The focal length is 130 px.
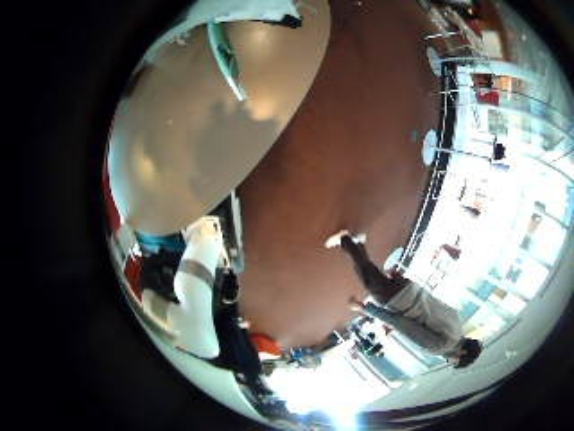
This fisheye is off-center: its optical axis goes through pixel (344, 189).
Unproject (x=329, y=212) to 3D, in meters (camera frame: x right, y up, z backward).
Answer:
(-0.155, -0.231, -1.337)

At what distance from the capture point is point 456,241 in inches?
79.27

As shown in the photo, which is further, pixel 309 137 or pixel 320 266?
pixel 320 266

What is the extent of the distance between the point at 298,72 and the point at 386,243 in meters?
2.439

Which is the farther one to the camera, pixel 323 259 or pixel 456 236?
pixel 456 236

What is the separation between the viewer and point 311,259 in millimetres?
1406

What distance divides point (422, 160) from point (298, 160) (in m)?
1.944

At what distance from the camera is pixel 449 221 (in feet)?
7.108

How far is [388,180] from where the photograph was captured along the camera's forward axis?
5.469ft

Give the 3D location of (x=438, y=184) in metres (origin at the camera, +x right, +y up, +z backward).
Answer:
(1.783, 0.109, -2.229)

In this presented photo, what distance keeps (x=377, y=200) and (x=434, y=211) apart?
1.499m

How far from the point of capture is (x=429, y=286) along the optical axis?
2.004m

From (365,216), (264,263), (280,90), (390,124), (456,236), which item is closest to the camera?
(280,90)

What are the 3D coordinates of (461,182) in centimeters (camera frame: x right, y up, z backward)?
(216.3, 13.9, -197.6)

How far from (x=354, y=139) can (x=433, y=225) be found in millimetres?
2471

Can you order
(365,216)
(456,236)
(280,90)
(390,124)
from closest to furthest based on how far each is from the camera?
(280,90) → (390,124) → (365,216) → (456,236)

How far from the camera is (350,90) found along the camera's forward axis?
1.044m

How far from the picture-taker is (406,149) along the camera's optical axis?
5.540 feet

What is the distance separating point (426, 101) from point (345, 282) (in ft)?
10.427

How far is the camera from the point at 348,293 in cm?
214.9

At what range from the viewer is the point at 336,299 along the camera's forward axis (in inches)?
78.76

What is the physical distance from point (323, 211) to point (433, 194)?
216.4 cm

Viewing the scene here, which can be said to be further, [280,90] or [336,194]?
[336,194]
